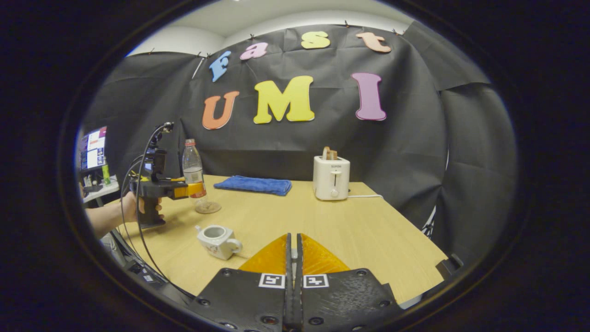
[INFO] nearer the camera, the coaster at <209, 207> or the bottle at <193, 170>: bottle
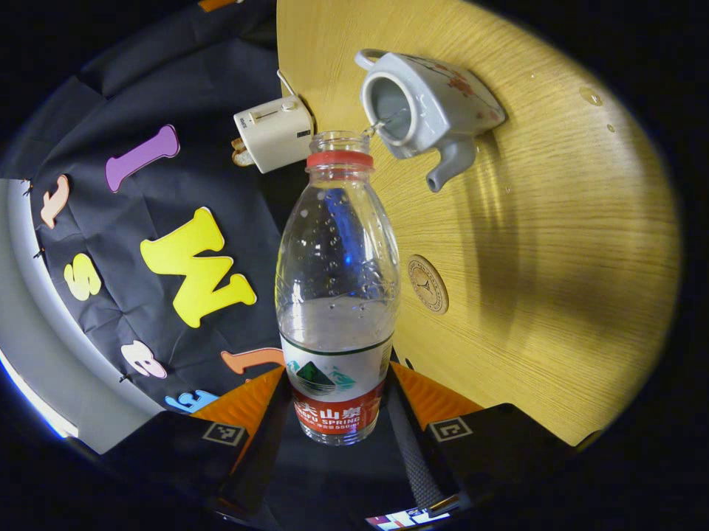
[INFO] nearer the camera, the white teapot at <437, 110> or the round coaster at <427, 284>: white teapot
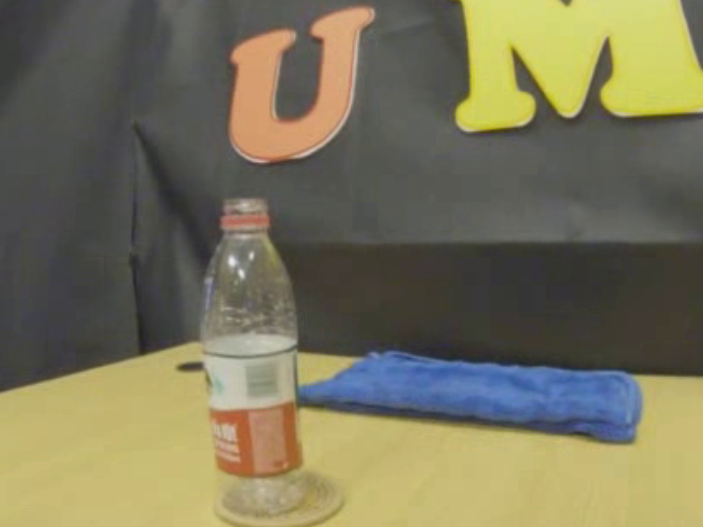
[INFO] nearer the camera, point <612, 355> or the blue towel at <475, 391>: blue towel at <475, 391>
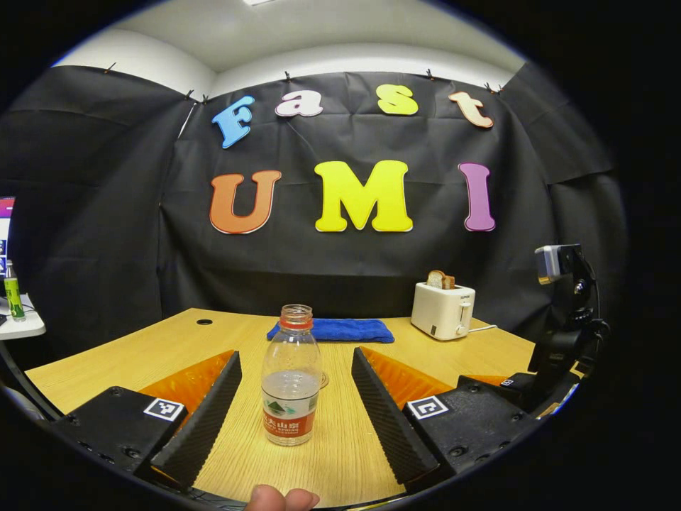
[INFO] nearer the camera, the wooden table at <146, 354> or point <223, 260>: wooden table at <146, 354>
